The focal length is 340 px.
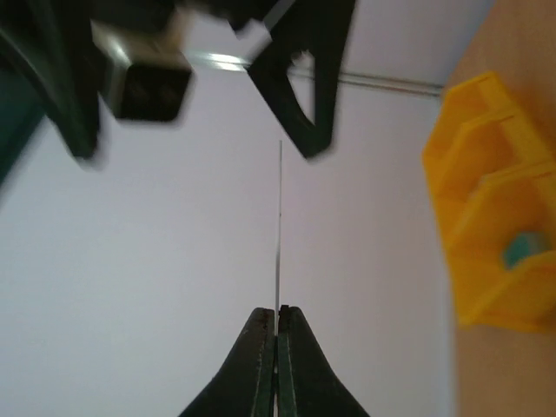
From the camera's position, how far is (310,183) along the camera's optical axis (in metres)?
0.75

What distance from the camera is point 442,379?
576 mm

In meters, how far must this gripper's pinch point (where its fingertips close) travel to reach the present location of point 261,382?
0.03

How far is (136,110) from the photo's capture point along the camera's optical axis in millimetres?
191

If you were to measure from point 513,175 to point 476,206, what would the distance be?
53 millimetres

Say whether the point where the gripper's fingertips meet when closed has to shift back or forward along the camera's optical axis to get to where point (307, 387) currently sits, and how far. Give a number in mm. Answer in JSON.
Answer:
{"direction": "back", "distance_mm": 40}

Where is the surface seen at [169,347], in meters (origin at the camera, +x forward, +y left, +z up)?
(0.598, 0.186, -0.251)

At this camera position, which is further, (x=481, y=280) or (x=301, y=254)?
(x=301, y=254)

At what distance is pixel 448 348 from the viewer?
22.76 inches

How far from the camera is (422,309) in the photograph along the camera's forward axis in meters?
0.63

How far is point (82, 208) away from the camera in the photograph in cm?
71.7

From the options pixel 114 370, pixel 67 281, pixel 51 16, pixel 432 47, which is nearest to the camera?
pixel 51 16

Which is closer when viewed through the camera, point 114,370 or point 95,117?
point 95,117

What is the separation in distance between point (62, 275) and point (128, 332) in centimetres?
17.7

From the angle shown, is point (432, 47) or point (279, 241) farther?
point (432, 47)

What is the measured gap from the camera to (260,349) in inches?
2.70

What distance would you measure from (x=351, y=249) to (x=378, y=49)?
47.6cm

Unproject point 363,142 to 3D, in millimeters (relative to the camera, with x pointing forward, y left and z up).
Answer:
(800, -208, 149)

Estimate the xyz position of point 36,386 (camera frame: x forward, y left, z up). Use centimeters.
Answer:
(56.6, 40.2, -30.2)

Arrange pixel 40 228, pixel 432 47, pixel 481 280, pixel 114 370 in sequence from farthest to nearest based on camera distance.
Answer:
1. pixel 432 47
2. pixel 40 228
3. pixel 114 370
4. pixel 481 280

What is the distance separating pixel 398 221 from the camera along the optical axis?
711mm

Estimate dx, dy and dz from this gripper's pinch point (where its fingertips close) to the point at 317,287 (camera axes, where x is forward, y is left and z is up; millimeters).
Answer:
(554, -80, -121)

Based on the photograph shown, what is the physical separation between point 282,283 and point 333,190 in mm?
232

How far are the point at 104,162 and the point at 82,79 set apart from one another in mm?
767

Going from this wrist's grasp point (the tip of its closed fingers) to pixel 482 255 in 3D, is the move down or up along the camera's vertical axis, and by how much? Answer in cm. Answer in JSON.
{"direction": "down", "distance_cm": 3.4}

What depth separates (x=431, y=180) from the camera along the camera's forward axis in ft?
1.94

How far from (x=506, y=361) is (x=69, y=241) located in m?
0.76
